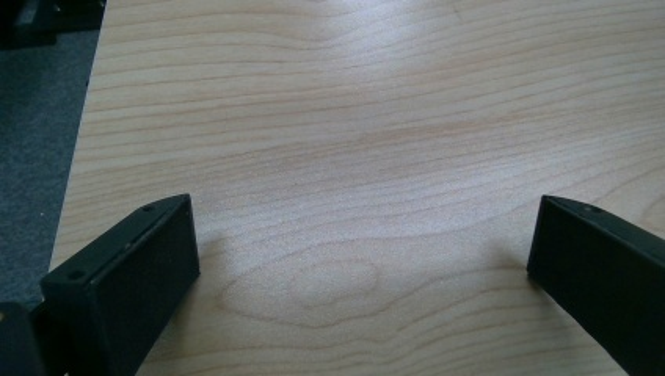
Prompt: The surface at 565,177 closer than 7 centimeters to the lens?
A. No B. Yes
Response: A

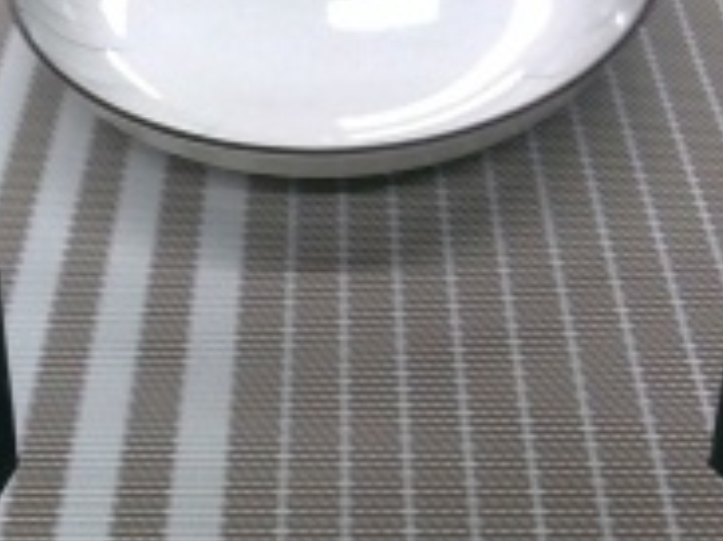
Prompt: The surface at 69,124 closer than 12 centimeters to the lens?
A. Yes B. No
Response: B

